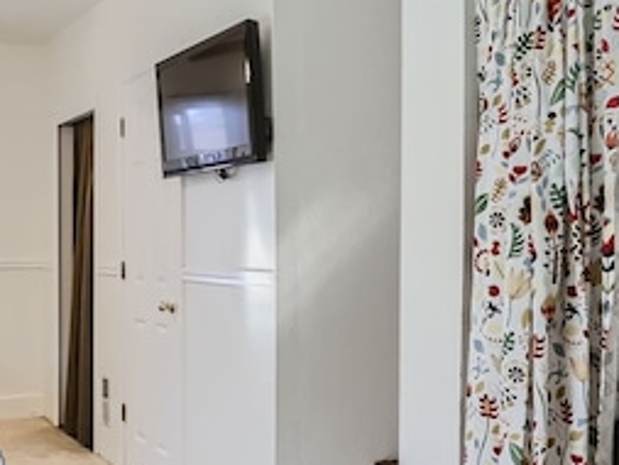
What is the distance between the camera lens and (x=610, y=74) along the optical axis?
66.0 inches

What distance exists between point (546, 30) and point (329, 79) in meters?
1.43

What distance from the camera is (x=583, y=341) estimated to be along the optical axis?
5.60 feet

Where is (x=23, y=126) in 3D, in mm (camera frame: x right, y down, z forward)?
(-1867, -696, 5139)

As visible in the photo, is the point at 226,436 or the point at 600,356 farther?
the point at 226,436

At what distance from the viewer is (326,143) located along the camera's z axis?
10.2 feet

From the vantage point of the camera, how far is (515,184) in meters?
1.78

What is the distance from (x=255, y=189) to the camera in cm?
312

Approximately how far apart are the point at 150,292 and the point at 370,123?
1.36 metres

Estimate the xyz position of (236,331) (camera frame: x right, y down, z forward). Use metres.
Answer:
(-0.30, 0.38, 3.23)

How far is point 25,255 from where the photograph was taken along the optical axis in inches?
204

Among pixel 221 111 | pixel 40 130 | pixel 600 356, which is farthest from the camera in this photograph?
pixel 40 130

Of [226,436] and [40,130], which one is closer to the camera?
[226,436]

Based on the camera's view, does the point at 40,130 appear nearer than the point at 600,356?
No

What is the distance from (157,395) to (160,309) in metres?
0.40

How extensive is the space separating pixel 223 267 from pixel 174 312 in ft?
1.60

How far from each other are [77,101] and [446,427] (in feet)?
11.2

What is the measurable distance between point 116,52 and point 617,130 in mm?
3050

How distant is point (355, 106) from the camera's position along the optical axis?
10.5 feet

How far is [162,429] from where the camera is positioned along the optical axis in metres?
3.77

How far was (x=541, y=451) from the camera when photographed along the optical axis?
67.8 inches

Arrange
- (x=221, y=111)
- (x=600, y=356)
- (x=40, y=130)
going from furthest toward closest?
(x=40, y=130) → (x=221, y=111) → (x=600, y=356)

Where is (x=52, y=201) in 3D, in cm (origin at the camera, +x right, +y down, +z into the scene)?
(-165, -19, 512)
